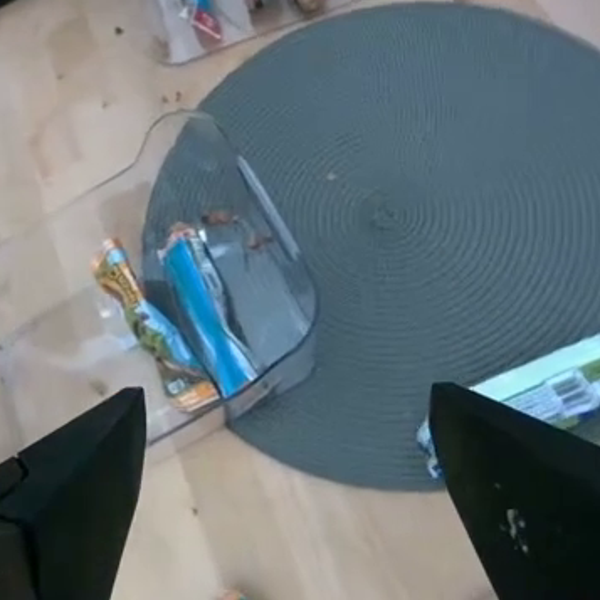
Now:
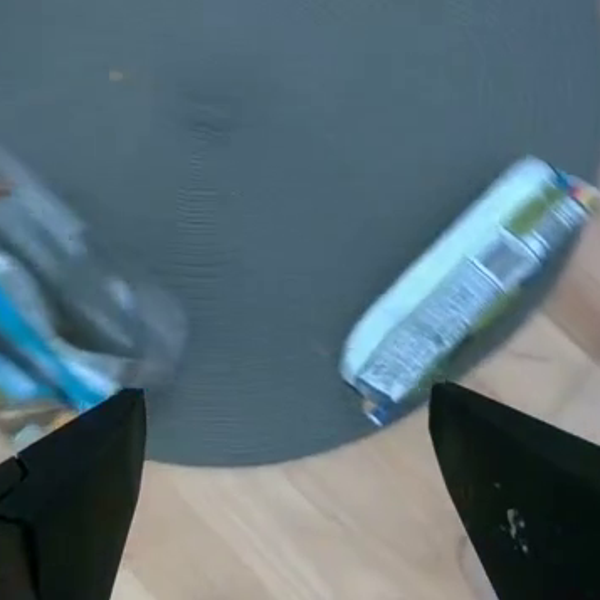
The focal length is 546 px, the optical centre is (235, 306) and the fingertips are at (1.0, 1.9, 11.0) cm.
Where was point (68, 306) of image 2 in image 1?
[234, 311]
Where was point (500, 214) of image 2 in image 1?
[581, 361]
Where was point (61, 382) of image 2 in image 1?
[212, 361]
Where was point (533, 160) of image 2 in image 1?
out of view
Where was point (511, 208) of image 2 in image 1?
[591, 360]
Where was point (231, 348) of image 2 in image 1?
[342, 387]
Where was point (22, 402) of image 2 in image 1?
[180, 363]
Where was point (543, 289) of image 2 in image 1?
out of view
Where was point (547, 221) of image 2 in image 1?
out of view
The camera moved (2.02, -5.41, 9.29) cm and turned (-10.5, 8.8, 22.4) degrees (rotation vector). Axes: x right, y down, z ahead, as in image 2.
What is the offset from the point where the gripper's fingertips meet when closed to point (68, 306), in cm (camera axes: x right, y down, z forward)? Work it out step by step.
Match in image 1: (234, 311)
Lens distortion: small
With the camera's turn undone = (234, 311) rotated by (10.5, -8.8, -22.4) degrees = (133, 228)
Shift in y = 228 − 306 = -78 px
Pixels from centre = 228 − 306 = -78 px
Depth = (focal length × move down − pixels from centre × move ahead) ÷ shift = (546 × (-5.41) − (-78) × 9.29) ÷ (-78) = (-2953.86 − (-724.62)) ÷ (-78) = -2229.24 ÷ (-78) = 28.6 cm
Right of the camera = (x − centre x) × depth ÷ focal length = (68 − 235) × 28.6 ÷ 546 = -8.7 cm
Down from the camera = (y − centre y) × depth ÷ focal length = (306 − 306) × 28.6 ÷ 546 = 0.0 cm
Offset = (right, down, depth) − fingertips = (-8.7, 0.0, 28.6) − (1.0, 1.9, 11.0) = (-9.7, -1.9, 17.6) cm
Between the fingers? no
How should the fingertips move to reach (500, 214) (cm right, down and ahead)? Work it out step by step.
Match in image 1: (581, 361)
Lens distortion: small
With the camera's turn undone = (581, 361) rotated by (10.5, -8.8, -22.4) degrees = (457, 150)
Shift in y = 150 − 214 = -64 px
Pixels from centre = 150 − 306 = -156 px
Depth = (focal length × move down − pixels from centre × move ahead) ÷ shift = (546 × (-5.41) − (-156) × 9.29) ÷ (-64) = (-2953.86 − (-1449.24)) ÷ (-64) = -1504.62 ÷ (-64) = 23.5 cm
Right of the camera = (x − centre x) × depth ÷ focal length = (500 − 235) × 23.5 ÷ 546 = 11.4 cm
Down from the camera = (y − centre y) × depth ÷ focal length = (214 − 306) × 23.5 ÷ 546 = -4.0 cm
Offset = (right, down, depth) − fingertips = (11.4, -4.0, 23.5) − (1.0, 1.9, 11.0) = (10.4, -5.9, 12.5) cm
Between the fingers? no
